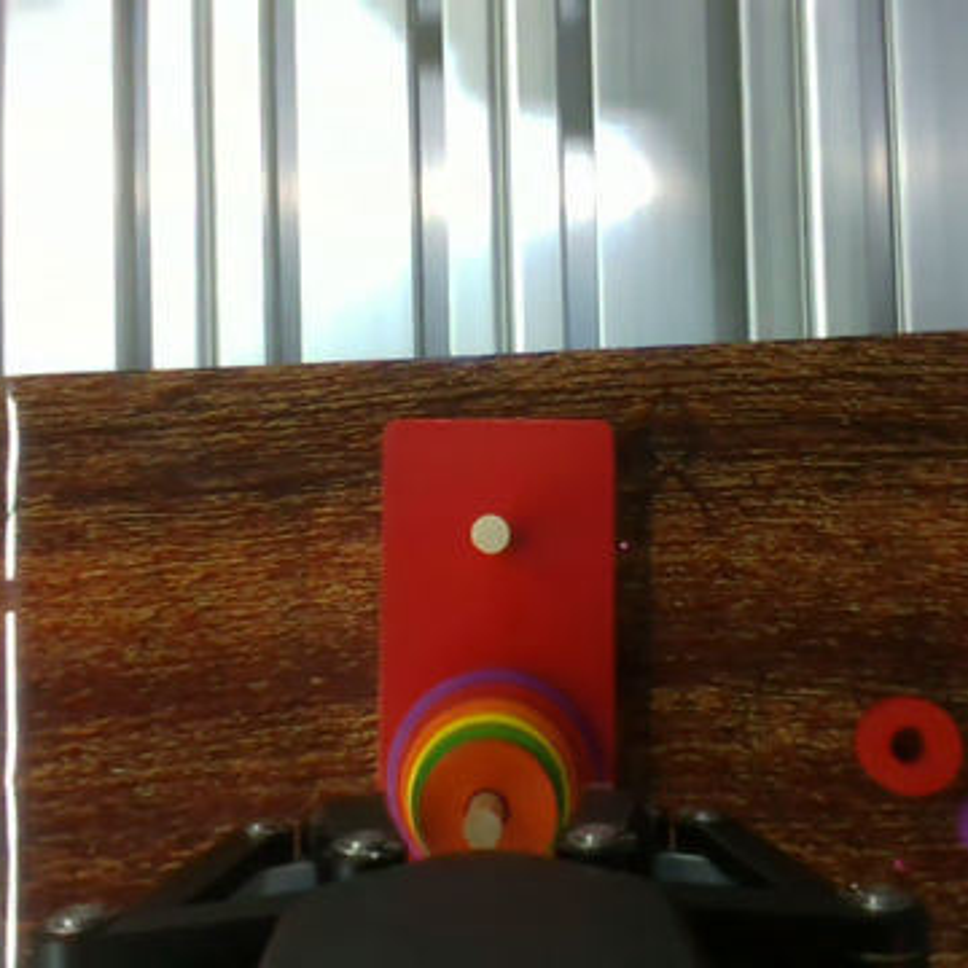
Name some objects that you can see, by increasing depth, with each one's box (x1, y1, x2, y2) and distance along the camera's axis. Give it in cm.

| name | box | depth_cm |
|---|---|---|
| orange ring | [417, 739, 559, 855] | 26.3 |
| red ring | [855, 696, 963, 796] | 30.3 |
| red peg board | [379, 419, 616, 766] | 30.8 |

